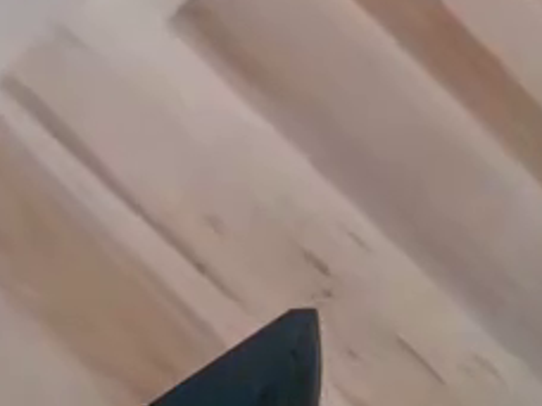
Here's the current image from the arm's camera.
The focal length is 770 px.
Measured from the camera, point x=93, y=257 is 245 mm away.
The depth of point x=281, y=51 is 236 mm.
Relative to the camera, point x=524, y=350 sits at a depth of 233 mm.
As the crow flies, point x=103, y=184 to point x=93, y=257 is 22 mm.
